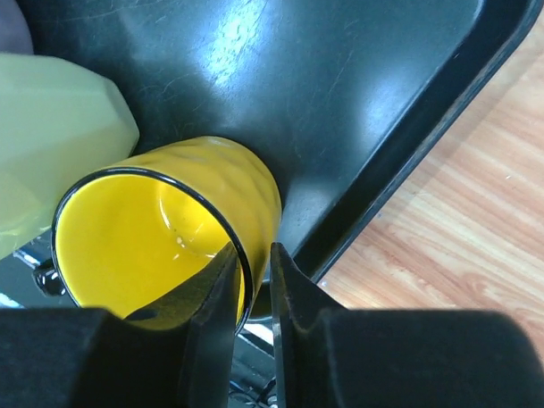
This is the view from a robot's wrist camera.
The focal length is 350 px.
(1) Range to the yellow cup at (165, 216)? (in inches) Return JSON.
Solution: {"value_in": 8.0}
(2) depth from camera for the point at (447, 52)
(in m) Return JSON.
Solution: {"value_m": 0.163}
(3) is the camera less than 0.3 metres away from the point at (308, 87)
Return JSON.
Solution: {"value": true}
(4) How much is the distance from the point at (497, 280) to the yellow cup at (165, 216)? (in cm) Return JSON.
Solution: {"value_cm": 19.7}
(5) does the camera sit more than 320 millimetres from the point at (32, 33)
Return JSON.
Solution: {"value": false}
